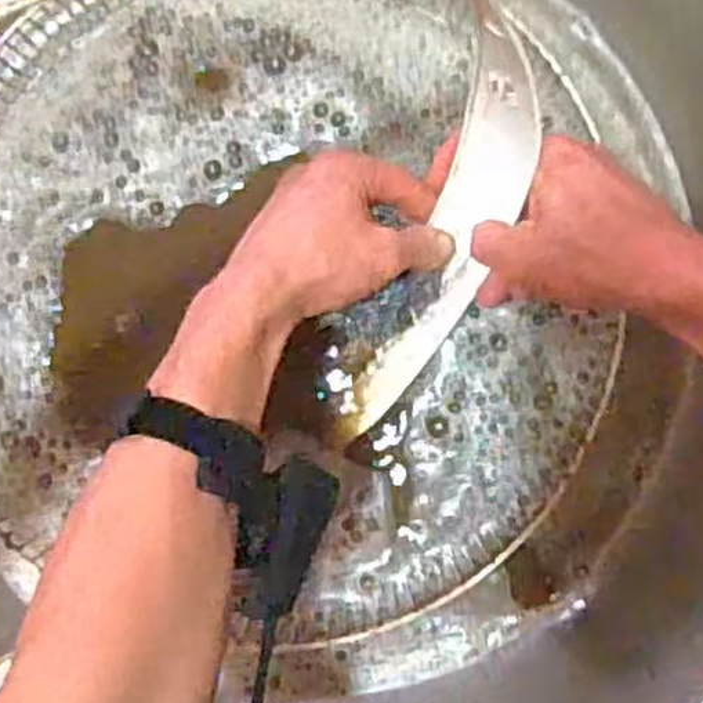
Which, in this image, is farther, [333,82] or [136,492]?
[333,82]

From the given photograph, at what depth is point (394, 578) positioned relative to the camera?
0.60 m

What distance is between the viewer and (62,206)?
24.31 inches

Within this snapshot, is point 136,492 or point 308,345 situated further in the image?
point 308,345

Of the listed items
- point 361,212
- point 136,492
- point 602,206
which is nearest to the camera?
point 136,492

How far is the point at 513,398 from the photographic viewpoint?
598 mm

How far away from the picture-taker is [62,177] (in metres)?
0.62

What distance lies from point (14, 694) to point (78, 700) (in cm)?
2.2

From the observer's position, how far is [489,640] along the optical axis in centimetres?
59.3

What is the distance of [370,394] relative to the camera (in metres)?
0.60

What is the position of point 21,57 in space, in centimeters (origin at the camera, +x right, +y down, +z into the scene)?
(-21.4, -19.0, 60.8)

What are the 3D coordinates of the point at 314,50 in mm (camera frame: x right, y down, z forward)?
(-24, -191, 605)

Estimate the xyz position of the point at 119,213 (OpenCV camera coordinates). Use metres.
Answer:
(-0.151, -0.089, 0.618)

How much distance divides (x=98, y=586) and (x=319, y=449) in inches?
10.19

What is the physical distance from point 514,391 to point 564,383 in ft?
0.10

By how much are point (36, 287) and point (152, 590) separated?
314 millimetres

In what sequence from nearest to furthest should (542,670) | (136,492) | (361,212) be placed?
(136,492)
(361,212)
(542,670)

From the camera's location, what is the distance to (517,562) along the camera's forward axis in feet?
1.99

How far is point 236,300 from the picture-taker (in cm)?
44.8

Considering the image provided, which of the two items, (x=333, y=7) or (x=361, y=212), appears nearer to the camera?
(x=361, y=212)

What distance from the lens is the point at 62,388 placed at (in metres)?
0.62

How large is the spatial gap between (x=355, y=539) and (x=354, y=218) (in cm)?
21.4

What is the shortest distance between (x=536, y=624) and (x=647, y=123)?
30.6 cm
